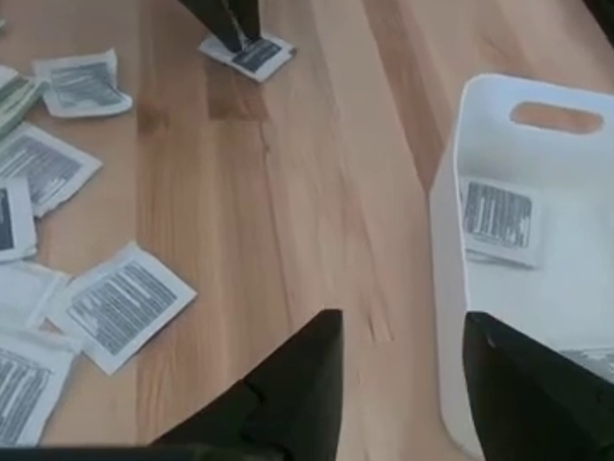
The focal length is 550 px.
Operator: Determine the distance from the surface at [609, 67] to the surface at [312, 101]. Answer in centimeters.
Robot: 27.2
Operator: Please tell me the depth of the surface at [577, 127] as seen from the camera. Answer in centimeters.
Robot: 33.2
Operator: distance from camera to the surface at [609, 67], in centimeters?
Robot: 45.5
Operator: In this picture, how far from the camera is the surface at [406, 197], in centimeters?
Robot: 34.9
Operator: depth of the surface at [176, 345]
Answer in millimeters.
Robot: 279
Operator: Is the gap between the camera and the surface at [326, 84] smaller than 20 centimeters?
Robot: no
